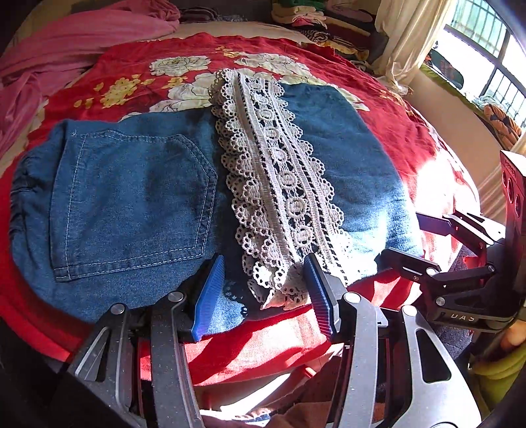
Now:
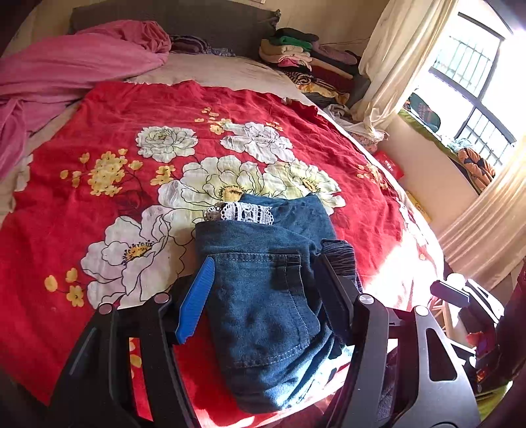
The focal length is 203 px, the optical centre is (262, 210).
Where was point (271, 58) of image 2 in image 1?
[284, 19]
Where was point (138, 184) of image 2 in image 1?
[149, 91]
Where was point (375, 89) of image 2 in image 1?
[394, 44]
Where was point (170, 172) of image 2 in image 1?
[182, 79]
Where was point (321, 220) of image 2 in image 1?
[341, 104]
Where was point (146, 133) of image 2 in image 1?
[159, 62]
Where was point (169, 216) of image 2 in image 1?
[177, 104]
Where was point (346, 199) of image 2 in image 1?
[370, 107]
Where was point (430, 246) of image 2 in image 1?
[465, 174]
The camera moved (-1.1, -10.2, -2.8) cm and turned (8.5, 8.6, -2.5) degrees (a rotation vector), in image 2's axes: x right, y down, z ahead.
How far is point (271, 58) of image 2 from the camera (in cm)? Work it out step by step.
In image 1: (284, 19)
Lens distortion: too large to triangulate
Depth by eye ≈ 143.8 cm
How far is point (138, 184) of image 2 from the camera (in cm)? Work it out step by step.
In image 1: (149, 91)
Lens distortion: too large to triangulate
Depth by eye ≈ 23.4 cm
